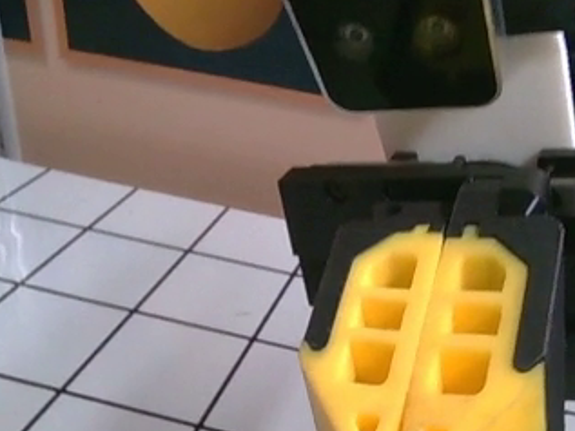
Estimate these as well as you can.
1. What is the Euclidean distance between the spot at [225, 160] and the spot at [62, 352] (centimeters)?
approximately 32.1 centimeters
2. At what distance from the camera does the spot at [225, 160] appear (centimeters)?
approximately 79.7 centimeters
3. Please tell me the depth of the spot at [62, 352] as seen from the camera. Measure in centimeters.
approximately 53.4 centimeters
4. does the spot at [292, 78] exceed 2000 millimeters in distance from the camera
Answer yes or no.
no
